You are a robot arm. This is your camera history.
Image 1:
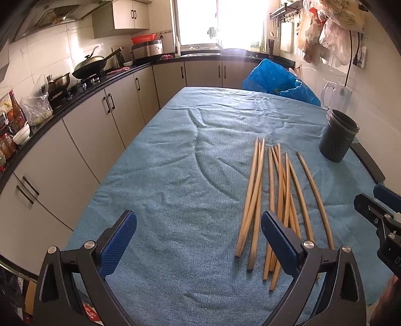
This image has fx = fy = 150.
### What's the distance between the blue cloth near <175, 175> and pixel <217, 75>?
140.8 centimetres

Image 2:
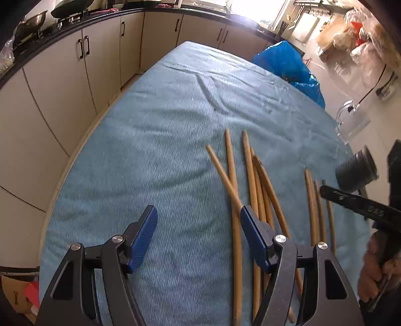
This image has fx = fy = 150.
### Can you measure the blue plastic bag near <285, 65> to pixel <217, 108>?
66.4 centimetres

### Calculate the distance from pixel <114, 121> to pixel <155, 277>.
17.0 centimetres

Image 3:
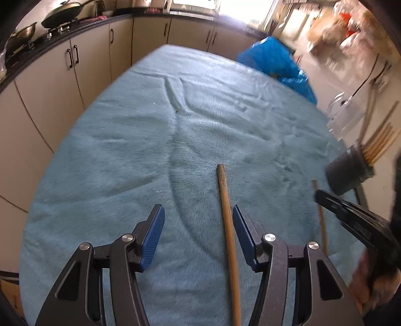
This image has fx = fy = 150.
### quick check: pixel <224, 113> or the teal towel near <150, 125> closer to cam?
The teal towel near <150, 125>

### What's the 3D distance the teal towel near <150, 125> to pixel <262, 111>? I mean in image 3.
21.2 centimetres

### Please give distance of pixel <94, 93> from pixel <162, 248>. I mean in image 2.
112.7 centimetres

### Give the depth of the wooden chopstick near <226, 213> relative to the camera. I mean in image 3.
14.6 centimetres

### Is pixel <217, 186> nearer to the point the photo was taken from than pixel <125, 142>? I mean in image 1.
Yep

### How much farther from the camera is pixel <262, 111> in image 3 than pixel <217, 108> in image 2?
5.3 centimetres

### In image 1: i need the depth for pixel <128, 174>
25.0 centimetres

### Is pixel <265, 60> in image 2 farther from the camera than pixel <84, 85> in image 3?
Nope

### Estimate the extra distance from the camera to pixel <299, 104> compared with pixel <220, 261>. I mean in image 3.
23.9 centimetres

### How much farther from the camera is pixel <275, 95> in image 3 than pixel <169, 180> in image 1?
9.2 centimetres

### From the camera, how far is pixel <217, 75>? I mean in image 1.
129.9 centimetres

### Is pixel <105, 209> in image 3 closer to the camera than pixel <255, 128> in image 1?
Yep

